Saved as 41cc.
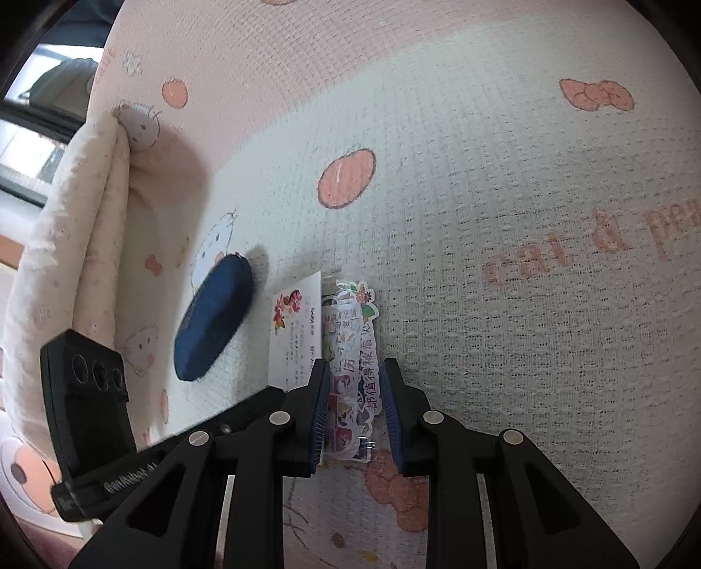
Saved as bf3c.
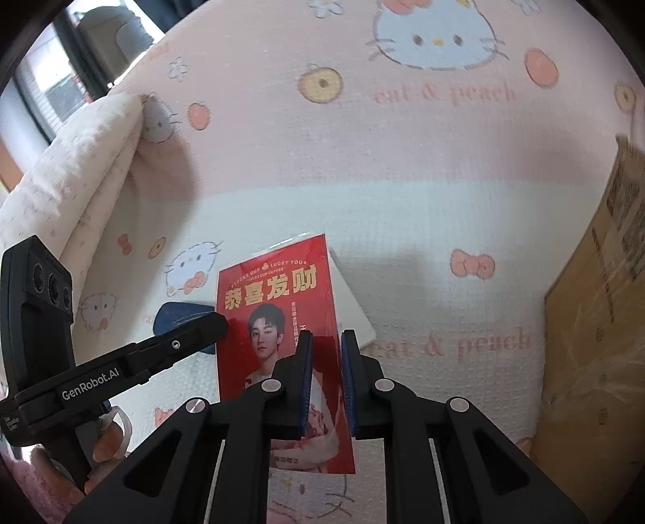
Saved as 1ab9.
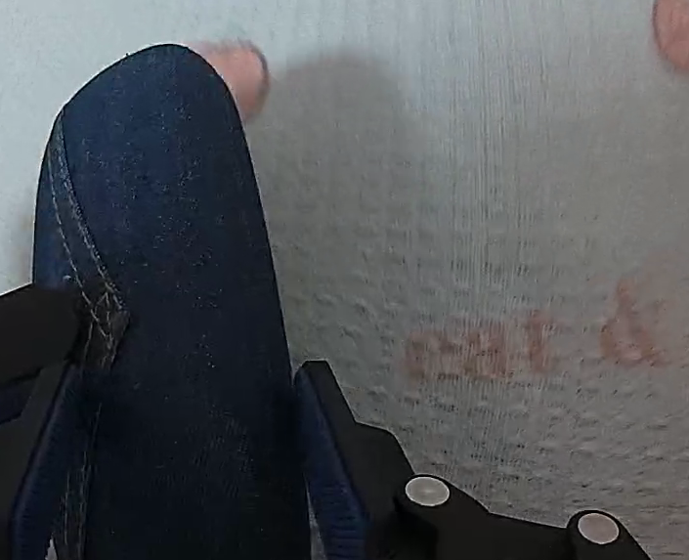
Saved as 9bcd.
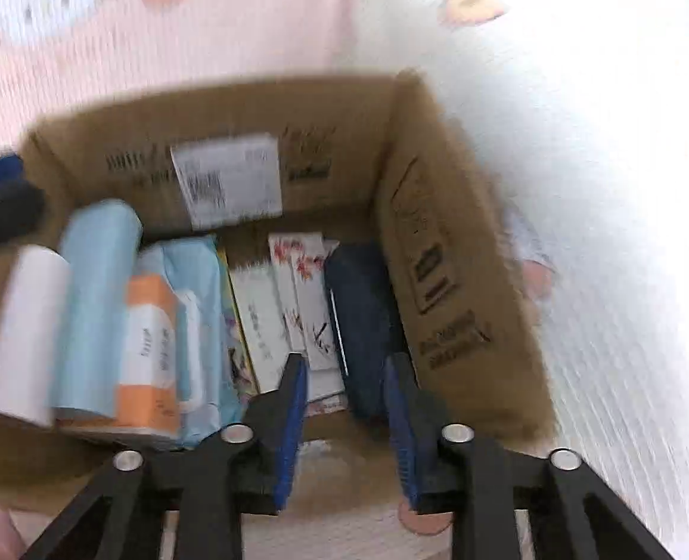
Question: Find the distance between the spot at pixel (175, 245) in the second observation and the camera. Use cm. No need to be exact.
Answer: 46

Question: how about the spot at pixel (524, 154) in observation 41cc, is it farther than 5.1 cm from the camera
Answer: yep

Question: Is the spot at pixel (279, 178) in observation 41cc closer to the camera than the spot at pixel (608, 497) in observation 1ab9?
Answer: nope

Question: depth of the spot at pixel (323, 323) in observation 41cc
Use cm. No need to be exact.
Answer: 16

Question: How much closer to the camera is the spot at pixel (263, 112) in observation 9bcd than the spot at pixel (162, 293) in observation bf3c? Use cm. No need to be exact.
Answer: 16

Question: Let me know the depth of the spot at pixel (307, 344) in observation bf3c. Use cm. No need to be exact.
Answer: 11

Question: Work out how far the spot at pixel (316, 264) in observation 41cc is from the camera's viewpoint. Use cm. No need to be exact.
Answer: 19

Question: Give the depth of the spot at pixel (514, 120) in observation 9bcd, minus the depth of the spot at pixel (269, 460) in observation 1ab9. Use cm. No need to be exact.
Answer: 9

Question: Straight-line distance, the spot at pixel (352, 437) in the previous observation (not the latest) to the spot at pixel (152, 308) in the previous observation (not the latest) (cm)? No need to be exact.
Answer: 5

